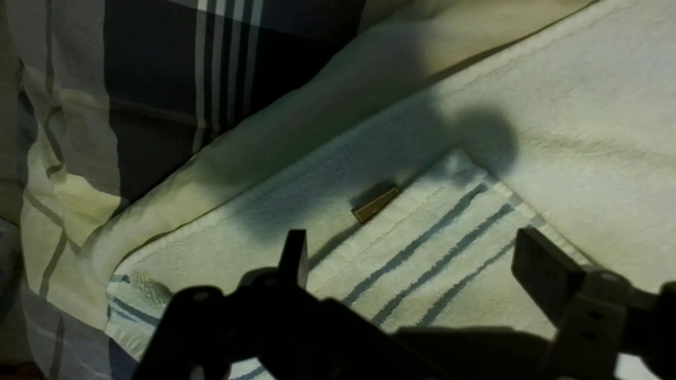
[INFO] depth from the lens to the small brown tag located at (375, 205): 25.6 centimeters
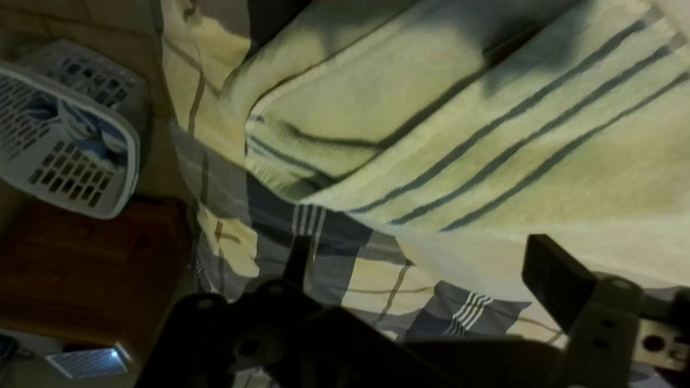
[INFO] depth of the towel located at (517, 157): 30.9 centimeters
